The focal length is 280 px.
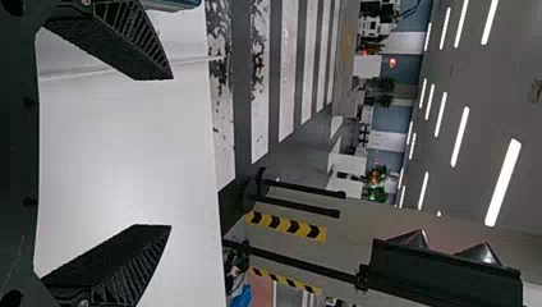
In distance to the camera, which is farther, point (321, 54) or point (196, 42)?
point (321, 54)

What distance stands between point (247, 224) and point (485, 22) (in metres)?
5.905

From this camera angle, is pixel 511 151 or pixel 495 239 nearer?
pixel 495 239

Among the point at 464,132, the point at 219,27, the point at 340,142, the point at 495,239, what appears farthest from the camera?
the point at 340,142

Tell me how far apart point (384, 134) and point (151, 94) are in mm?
14705

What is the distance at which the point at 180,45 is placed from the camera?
0.493 metres

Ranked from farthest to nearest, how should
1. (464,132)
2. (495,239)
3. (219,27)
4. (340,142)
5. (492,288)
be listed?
(340,142)
(464,132)
(495,239)
(219,27)
(492,288)

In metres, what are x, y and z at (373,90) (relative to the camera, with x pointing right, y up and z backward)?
(5.053, 3.056, -13.607)

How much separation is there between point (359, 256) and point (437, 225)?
871 mm

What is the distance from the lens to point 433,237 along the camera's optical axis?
8.082 ft

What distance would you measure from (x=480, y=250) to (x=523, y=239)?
1.330 meters

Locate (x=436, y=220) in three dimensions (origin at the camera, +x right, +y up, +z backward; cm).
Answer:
(164.1, -68.0, -273.2)

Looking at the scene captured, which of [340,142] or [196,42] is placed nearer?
[196,42]

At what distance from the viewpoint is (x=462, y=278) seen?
1465mm

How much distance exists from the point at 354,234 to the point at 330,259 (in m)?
0.318

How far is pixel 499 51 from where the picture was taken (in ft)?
14.253

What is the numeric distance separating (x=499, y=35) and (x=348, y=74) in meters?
3.201

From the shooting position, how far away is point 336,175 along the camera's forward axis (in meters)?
7.784

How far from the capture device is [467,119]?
17.565 feet

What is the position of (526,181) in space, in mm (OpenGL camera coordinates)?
(2810, -318, -3030)

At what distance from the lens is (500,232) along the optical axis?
253.9cm

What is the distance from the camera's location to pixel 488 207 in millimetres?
3839

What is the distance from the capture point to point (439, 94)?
8.379 m
